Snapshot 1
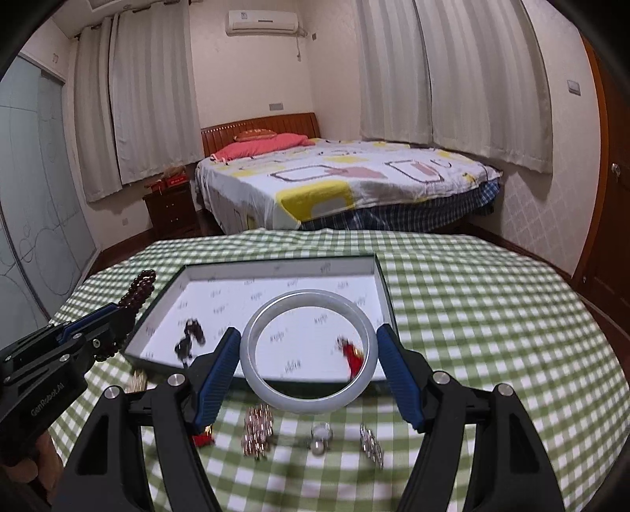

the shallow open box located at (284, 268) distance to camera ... 37.9 cm
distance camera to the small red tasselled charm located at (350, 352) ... 24.2 cm
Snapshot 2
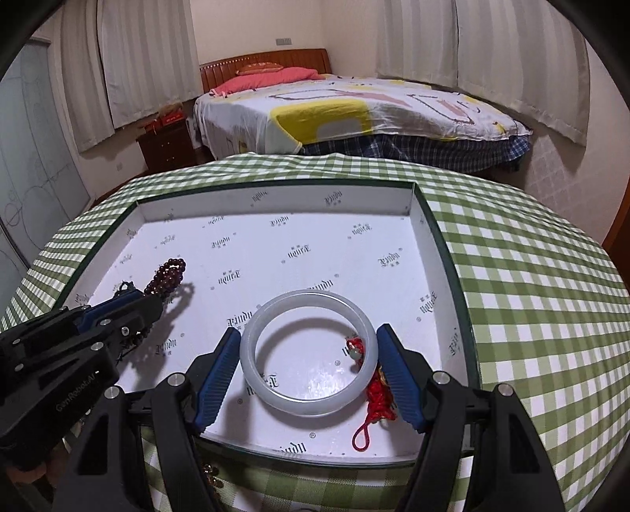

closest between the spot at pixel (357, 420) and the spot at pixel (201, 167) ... the spot at pixel (357, 420)
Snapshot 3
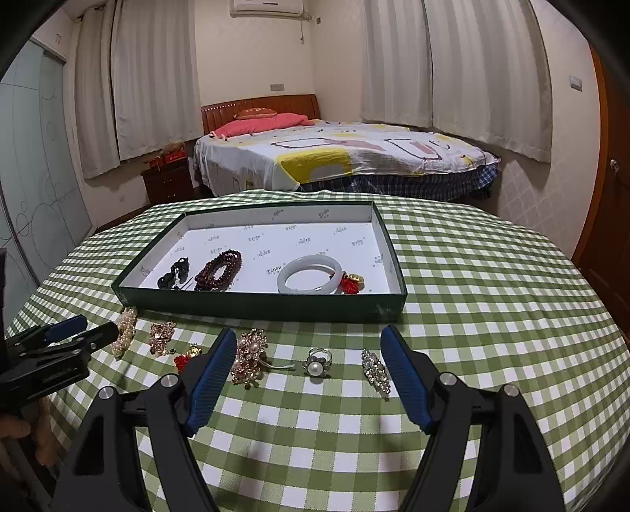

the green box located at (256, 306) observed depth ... 21.0 cm
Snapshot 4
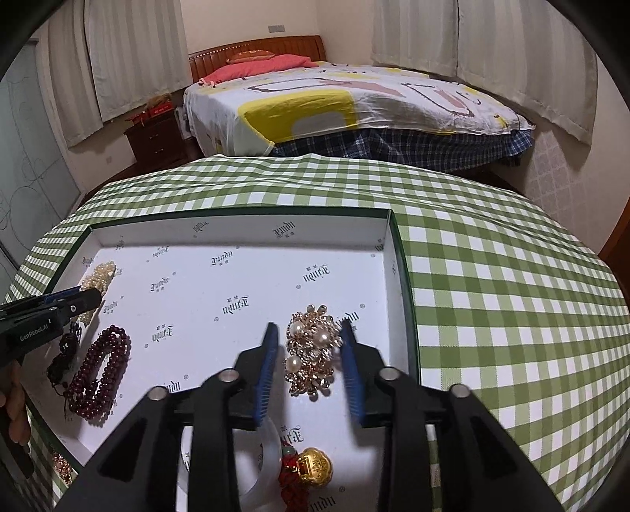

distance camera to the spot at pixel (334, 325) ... 13.4 cm
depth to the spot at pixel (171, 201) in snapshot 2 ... 24.5 cm
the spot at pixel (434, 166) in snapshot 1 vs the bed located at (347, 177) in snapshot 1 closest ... the bed located at (347, 177) in snapshot 1
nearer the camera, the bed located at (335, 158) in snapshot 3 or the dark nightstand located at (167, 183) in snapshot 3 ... the bed
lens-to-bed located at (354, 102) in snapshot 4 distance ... 36.9 cm
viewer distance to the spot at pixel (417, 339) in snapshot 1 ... 25.3 cm
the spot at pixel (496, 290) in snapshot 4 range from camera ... 14.5 cm
